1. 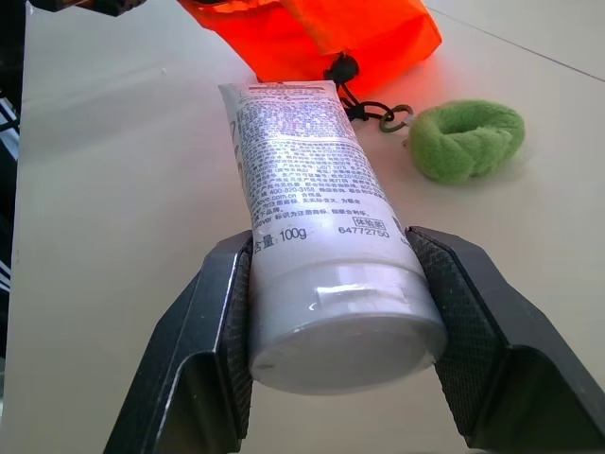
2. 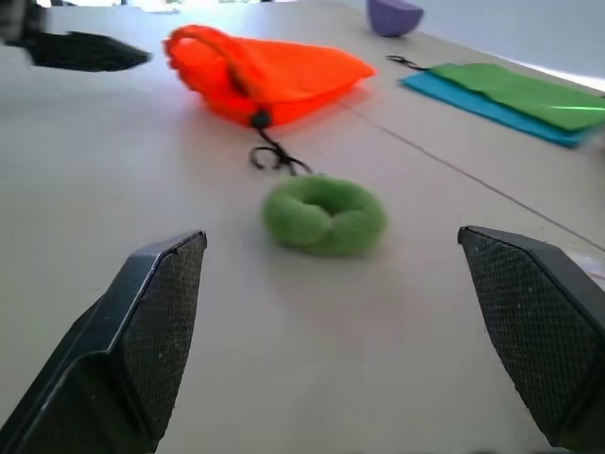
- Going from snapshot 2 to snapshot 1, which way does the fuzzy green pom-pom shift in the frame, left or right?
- Right.
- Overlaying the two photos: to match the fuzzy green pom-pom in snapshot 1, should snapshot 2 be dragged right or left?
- Right.
